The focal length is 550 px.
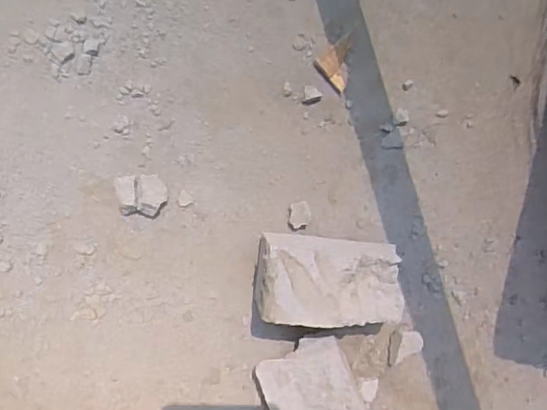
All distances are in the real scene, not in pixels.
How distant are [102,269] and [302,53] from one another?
274mm

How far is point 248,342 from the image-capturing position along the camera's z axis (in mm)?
513

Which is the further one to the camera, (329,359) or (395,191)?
(395,191)

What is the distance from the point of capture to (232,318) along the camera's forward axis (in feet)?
1.683

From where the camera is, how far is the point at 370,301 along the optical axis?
1.575 ft

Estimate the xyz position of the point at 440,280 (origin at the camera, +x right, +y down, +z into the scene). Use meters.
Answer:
(0.165, 0.075, 0.550)

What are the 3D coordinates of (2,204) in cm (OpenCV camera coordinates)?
(-23.6, 0.0, 48.1)

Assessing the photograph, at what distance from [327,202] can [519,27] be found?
10.75 inches

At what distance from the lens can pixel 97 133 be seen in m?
0.499

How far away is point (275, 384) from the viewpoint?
1.593 ft

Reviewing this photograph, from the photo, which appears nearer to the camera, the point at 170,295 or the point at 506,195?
the point at 170,295

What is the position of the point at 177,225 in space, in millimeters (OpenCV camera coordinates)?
(-88, 19, 508)

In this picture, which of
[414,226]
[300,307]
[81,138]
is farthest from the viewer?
[414,226]

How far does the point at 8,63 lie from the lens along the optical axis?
1.598ft

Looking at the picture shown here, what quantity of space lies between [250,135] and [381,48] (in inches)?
6.24

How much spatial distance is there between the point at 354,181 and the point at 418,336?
0.527 ft

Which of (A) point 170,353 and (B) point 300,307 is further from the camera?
(A) point 170,353

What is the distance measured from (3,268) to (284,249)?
24.6cm

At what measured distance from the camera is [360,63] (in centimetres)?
54.4

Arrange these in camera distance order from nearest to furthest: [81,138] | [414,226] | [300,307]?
[300,307]
[81,138]
[414,226]

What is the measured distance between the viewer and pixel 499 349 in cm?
56.5

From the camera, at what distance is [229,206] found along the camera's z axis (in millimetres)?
519

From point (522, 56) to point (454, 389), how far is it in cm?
34.5
